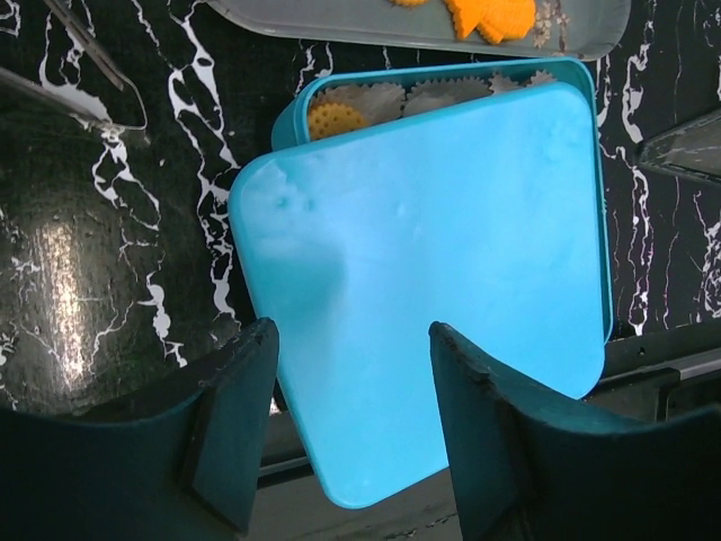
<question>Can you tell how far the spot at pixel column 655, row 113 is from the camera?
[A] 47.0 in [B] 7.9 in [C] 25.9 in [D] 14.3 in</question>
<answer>D</answer>
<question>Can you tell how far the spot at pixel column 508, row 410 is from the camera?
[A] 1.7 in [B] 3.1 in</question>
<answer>B</answer>
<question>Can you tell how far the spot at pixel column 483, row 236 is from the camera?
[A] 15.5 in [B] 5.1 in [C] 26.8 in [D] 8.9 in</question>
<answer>D</answer>
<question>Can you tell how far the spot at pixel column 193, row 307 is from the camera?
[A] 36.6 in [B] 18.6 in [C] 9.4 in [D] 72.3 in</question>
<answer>C</answer>
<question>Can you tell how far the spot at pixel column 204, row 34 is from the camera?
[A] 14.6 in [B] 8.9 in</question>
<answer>B</answer>
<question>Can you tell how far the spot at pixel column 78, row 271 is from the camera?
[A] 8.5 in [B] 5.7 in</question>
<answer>A</answer>
